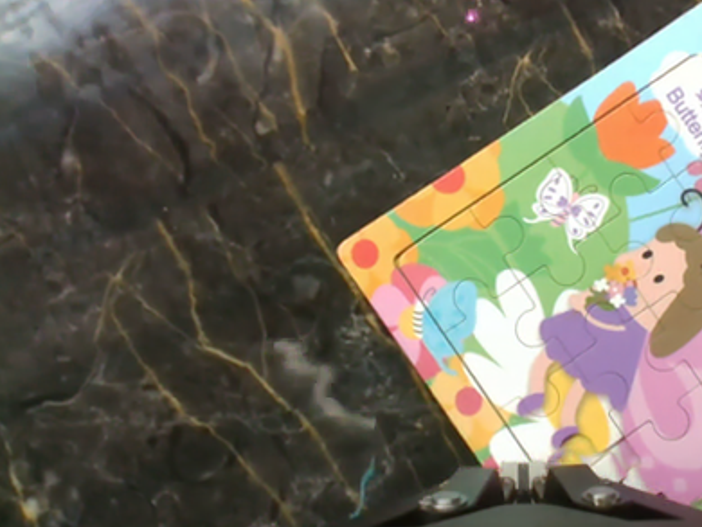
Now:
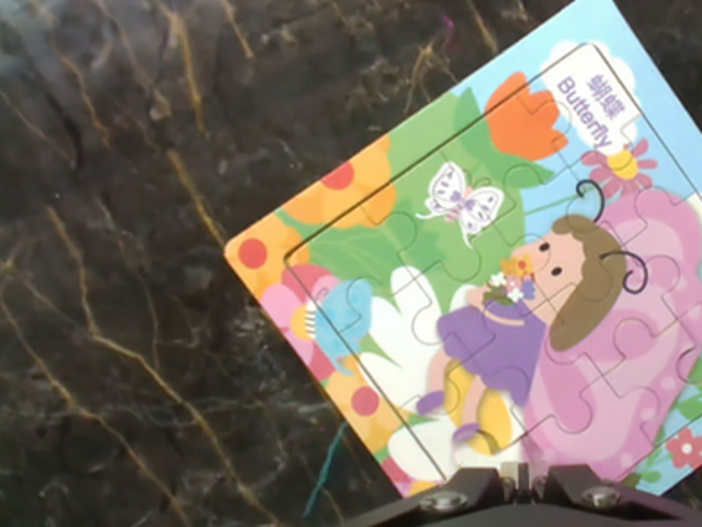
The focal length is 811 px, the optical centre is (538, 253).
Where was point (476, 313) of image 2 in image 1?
[578, 318]
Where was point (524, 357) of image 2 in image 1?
[624, 362]
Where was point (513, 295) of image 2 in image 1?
[615, 301]
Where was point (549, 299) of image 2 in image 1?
[651, 306]
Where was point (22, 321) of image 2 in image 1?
[132, 332]
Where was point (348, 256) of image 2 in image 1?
[456, 257]
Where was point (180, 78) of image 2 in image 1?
[285, 92]
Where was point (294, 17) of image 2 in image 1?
[395, 30]
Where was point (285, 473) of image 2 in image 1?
[391, 477]
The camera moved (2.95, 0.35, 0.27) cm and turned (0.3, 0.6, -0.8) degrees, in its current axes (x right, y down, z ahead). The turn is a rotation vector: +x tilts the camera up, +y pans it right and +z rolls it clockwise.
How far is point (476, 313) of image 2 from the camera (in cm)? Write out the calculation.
Match in image 1: (578, 318)
Lens distortion: small
With the camera's turn undone = (578, 318) rotated by (-0.3, -0.6, 0.8) degrees = (569, 323)
Parallax in x = 569 - 476 = 93 px
Pixels from centre = 569 - 538 = 31 px
Depth = (focal length · move right - pixels from centre · move ahead) / parallax = (811 · 2.95 - 31 · 0.27) / 93 = (2392.45 - 8.37) / 93 = 2384.08 / 93 = 25.6 cm
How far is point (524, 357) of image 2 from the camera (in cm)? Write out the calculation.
Match in image 1: (624, 362)
Lens distortion: small
With the camera's turn undone = (624, 362) rotated by (-0.3, -0.6, 0.8) degrees = (614, 367)
Parallax in x = 614 - 524 = 90 px
Pixels from centre = 614 - 538 = 76 px
Depth = (focal length · move right - pixels from centre · move ahead) / parallax = (811 · 2.95 - 76 · 0.27) / 90 = (2392.45 - 20.52) / 90 = 2371.93 / 90 = 26.4 cm
